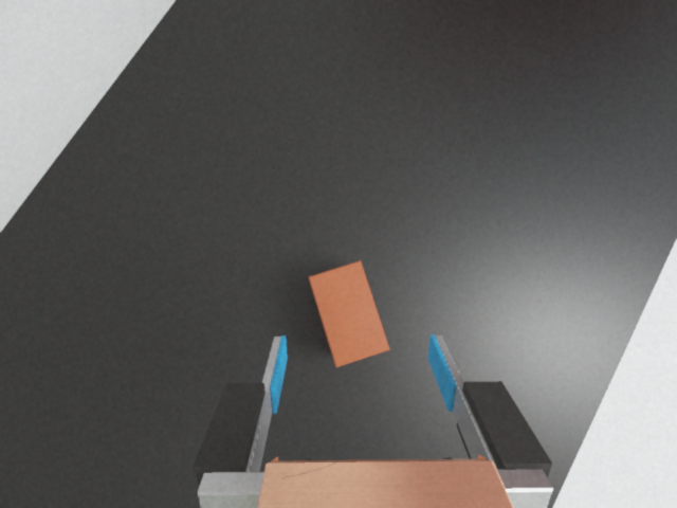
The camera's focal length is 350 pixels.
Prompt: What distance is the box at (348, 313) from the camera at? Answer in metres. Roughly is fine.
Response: 0.25 metres

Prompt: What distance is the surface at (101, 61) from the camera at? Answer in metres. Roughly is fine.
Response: 1.01 metres

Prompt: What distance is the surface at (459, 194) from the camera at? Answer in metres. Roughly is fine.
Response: 0.32 metres

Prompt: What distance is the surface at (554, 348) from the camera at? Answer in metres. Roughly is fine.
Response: 0.30 metres

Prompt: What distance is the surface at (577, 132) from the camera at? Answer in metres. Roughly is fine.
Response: 0.33 metres

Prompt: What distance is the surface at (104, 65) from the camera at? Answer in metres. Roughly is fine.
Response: 1.01 metres

